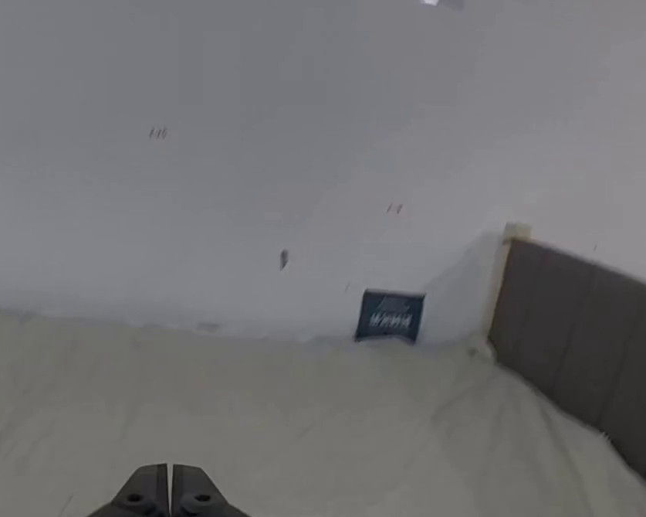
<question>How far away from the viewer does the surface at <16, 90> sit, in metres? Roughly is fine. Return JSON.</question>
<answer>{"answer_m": 0.88}</answer>
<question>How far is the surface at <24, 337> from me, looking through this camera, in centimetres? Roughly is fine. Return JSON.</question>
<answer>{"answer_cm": 74}</answer>
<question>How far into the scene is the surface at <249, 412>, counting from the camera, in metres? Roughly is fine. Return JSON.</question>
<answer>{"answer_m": 0.68}</answer>
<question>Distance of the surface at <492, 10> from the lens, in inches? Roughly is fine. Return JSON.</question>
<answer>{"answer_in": 43}</answer>
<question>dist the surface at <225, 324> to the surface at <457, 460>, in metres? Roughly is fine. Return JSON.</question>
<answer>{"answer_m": 0.69}</answer>
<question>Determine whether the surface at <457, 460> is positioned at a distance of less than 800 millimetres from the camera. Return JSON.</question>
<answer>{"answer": true}</answer>
